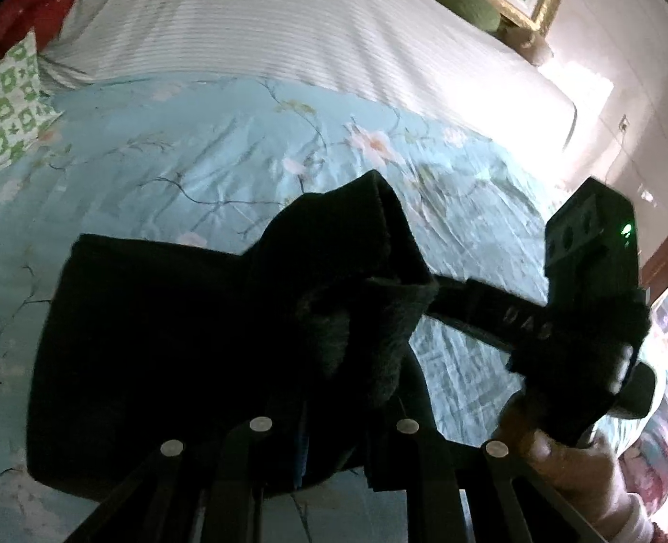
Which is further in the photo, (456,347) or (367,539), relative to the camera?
(456,347)

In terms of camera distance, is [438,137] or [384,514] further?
[438,137]

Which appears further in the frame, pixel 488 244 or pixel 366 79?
pixel 366 79

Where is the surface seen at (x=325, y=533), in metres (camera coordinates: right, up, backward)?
(-0.006, -0.159, -0.127)

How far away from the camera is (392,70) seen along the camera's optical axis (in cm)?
51.1

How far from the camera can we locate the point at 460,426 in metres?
0.20

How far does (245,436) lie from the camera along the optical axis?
0.07m

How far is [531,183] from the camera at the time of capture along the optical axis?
62.6 cm

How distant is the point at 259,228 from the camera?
0.28m

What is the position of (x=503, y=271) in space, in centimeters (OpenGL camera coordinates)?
(22.6, 0.3, -34.9)

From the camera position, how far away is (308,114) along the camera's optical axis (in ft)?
1.49

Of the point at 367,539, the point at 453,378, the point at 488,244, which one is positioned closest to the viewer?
the point at 367,539

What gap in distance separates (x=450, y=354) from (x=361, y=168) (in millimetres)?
299

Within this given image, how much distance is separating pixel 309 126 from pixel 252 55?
212mm

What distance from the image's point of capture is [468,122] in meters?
0.62

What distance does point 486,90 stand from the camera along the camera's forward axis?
569 mm

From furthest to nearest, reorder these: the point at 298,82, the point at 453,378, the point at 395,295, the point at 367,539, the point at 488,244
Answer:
the point at 298,82 → the point at 488,244 → the point at 453,378 → the point at 367,539 → the point at 395,295

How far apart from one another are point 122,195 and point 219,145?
0.499 feet

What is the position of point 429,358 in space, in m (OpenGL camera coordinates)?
(0.083, -0.074, -0.236)

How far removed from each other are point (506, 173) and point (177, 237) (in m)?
0.69

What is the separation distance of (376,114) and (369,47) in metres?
0.15

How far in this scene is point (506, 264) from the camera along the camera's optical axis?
36.4 cm

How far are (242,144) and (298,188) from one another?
4.61 inches
